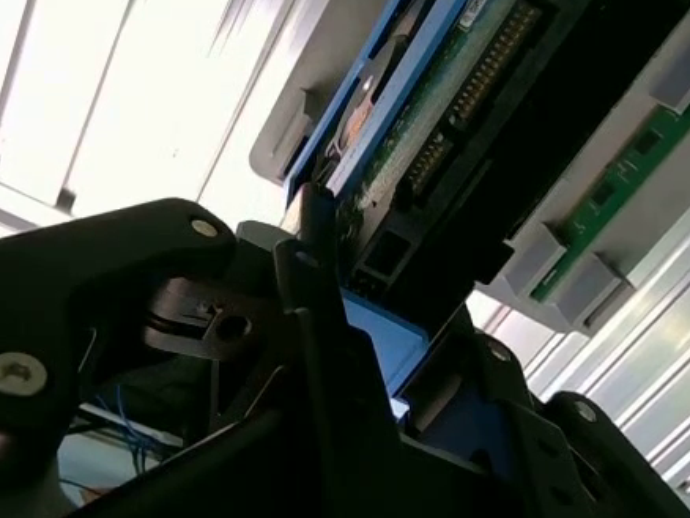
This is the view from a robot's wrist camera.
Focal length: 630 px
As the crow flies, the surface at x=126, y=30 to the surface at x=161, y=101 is 0.03 m.
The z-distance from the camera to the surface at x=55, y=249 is 0.09 m.
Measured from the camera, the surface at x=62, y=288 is 0.08 m away.
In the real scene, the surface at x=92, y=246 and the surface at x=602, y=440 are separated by 0.09 m, point to point.
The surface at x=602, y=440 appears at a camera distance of 0.11 m.
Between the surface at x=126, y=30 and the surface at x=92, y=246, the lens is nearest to the surface at x=92, y=246.
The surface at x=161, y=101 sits 0.30 m from the camera.
